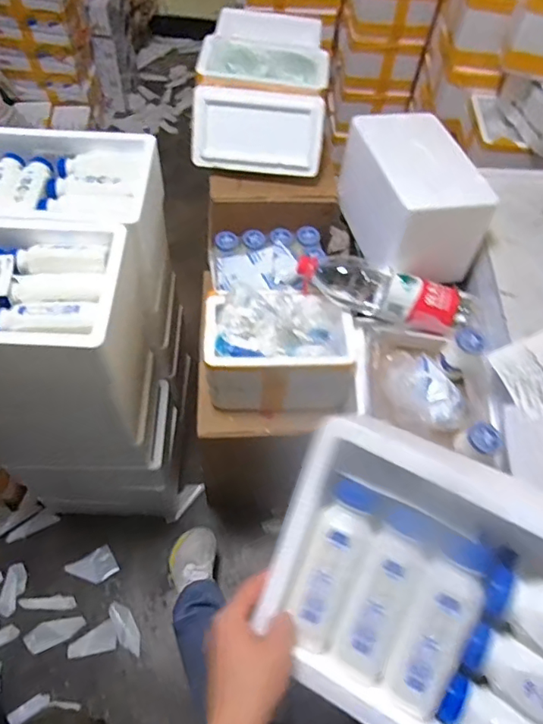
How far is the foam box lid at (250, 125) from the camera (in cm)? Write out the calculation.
Edges: (191, 125), (323, 138)
Real size ~ 26.5 cm
Apparent size = sqrt((323 - 191)**2 + (138 - 125)**2) = 133 px
Focal length ~ 530 px
Depth = focal length * real size / apparent size = 530 * 26.5 / 133 = 105.6 cm
